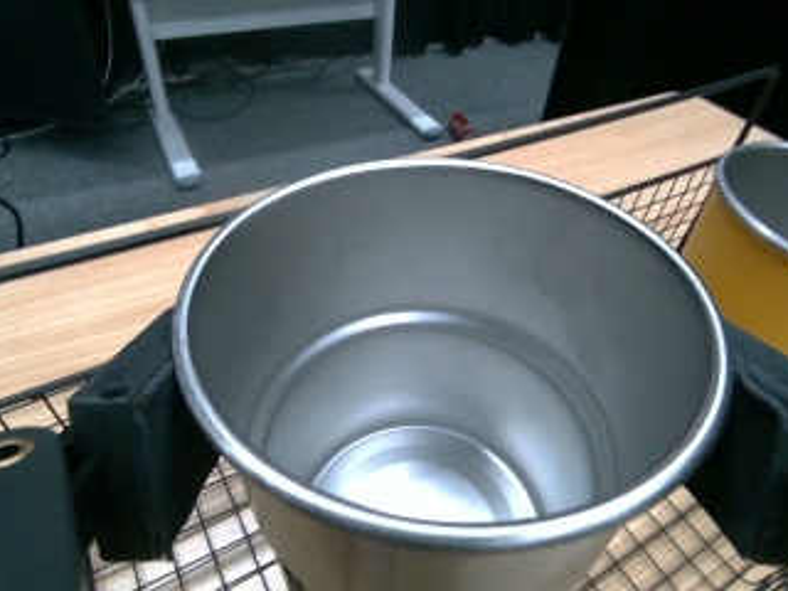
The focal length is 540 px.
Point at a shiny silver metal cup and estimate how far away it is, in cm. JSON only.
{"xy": [449, 395], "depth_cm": 12.3}
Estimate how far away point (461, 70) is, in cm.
201.4
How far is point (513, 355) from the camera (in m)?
0.113
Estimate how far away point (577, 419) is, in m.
0.101
